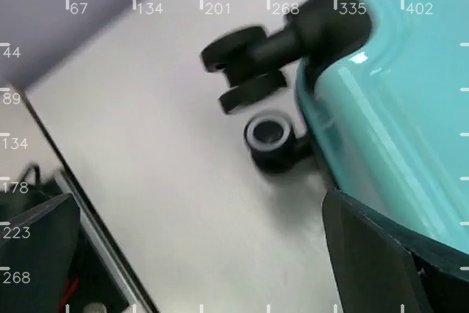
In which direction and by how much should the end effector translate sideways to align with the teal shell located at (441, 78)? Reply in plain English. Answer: Roughly 13.7 centimeters right.
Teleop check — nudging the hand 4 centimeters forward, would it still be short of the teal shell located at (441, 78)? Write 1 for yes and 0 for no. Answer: 1
